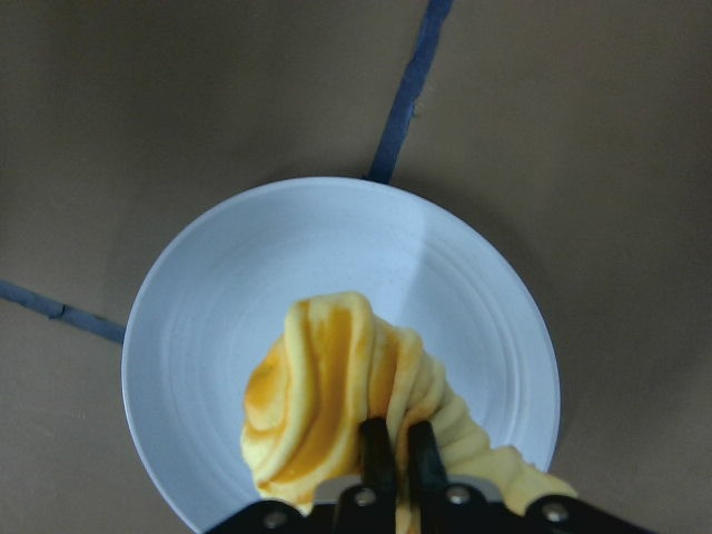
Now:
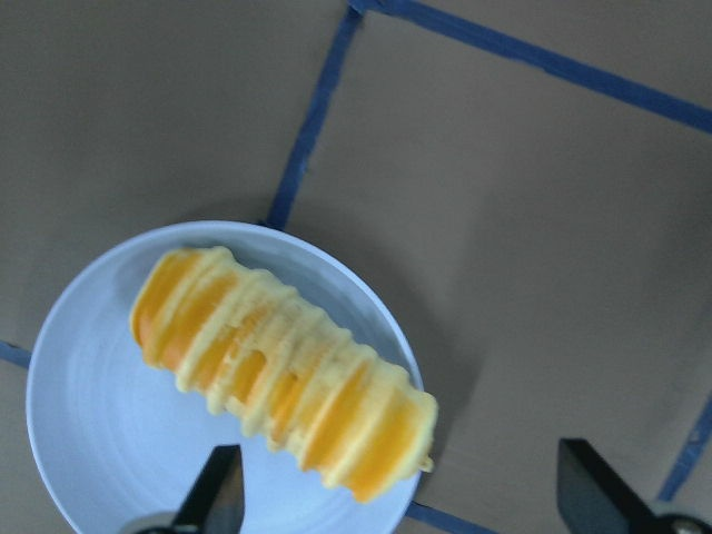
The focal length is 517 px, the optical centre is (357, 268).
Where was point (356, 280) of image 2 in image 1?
[476, 238]
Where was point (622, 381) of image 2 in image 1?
out of view
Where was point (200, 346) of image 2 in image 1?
moved
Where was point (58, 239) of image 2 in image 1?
[142, 204]
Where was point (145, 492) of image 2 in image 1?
[242, 468]
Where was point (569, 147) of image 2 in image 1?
out of view
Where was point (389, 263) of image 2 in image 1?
[509, 218]
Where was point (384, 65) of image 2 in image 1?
out of view
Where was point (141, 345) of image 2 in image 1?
moved
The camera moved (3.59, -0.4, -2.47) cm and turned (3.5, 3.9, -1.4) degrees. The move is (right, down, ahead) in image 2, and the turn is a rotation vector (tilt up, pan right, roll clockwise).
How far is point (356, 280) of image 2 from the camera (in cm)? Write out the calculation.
Same point in image 1: (476, 238)
Lens distortion: small
With the camera's turn undone = (476, 238) rotated by (-3.5, -3.9, 1.4) degrees = (440, 272)
Parallax in x = 440 - 356 = 84 px
Pixels from centre = 440 - 357 = 83 px
Depth = (focal length × move right - pixels from centre × move ahead) / parallax = (517 × 3.59 - 83 × (-2.47)) / 84 = (1856.03 - (-205.01)) / 84 = 2061.04 / 84 = 24.5 cm
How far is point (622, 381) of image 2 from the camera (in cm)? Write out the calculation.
Same point in image 1: out of view, so can't triangulate
Depth by eye ≈ 25.7 cm
